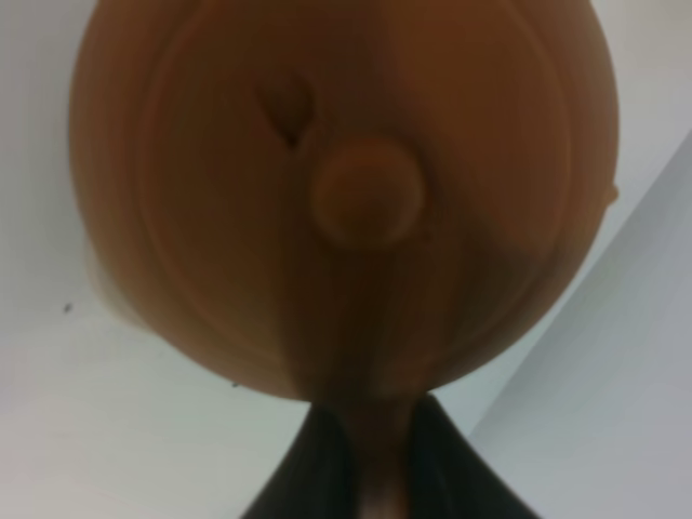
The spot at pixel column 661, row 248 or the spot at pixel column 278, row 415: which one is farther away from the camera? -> The spot at pixel column 661, row 248.
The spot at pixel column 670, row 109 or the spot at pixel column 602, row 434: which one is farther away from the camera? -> The spot at pixel column 602, row 434.
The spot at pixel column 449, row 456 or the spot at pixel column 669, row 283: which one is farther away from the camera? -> The spot at pixel column 669, row 283.
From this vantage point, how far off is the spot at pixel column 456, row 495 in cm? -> 8 cm.
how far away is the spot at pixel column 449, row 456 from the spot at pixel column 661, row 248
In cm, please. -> 42 cm.
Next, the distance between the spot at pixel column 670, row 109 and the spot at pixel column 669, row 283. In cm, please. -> 14 cm.
